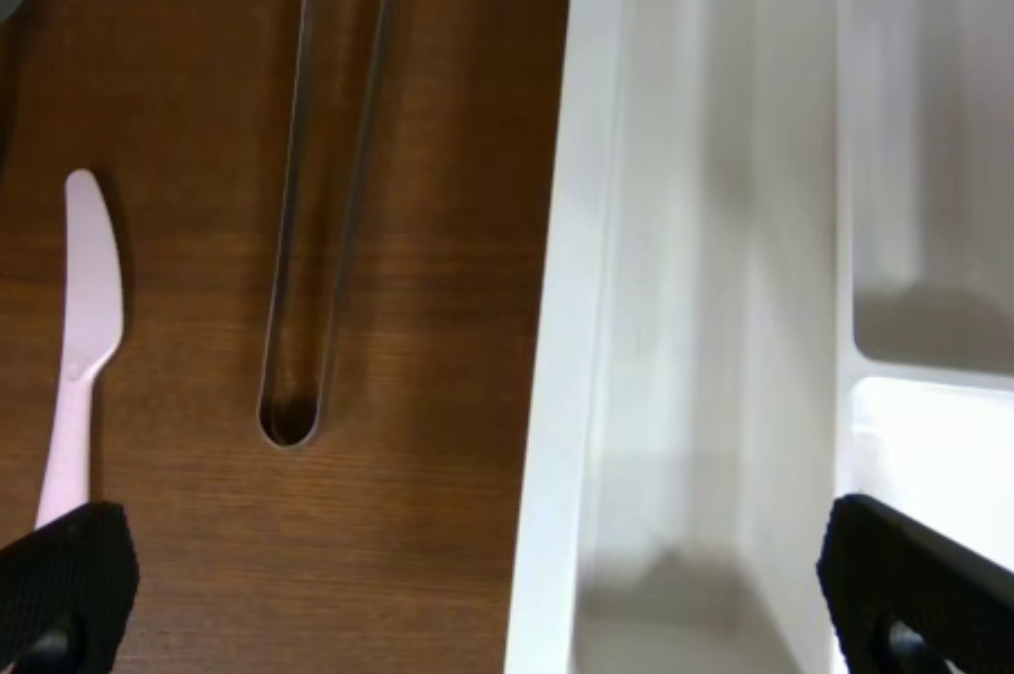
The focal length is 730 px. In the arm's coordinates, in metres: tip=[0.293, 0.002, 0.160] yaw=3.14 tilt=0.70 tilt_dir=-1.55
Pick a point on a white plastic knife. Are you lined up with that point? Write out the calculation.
White plastic knife: pixel (77, 369)
Going straight down, the gripper lands at: (490, 489)
Error right in the picture ≈ -0.152 m
Error up in the picture ≈ 0.042 m
Picture right, in the arm's axes = (cos(yaw), sin(yaw)) = (cos(3.14), sin(3.14)) = (-1.000, 0.002)
Picture up, in the arm's axes = (-sin(yaw), cos(yaw)) = (-0.002, -1.000)
Move = error right × picture right + error up × picture up = -0.152 × (-1.000, 0.002) + 0.042 × (-0.002, -1.000) = (0.152, -0.042) m
New position = tip + move = (0.293, 0.002) + (0.152, -0.042) = (0.445, -0.040) m
Distance to move = √(0.152² + (-0.042)²) = 0.158 m
Lined up (within 0.02 m)? 0.158 ≥ 0.02, so no
